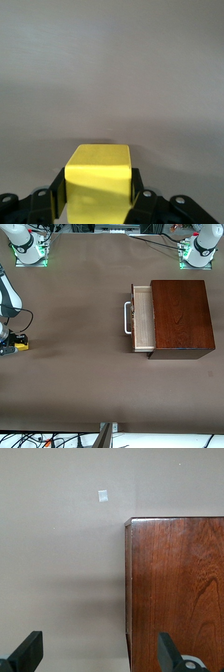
### lateral offset of the box @ (x=197, y=596) from the gripper fingers (cm)? Format: JSON Positive means right.
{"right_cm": 17.3}

### Would a 30 centimeters advance of the TCP along its approach vector fall short of the box @ (x=197, y=596)? Format: JSON
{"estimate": false}

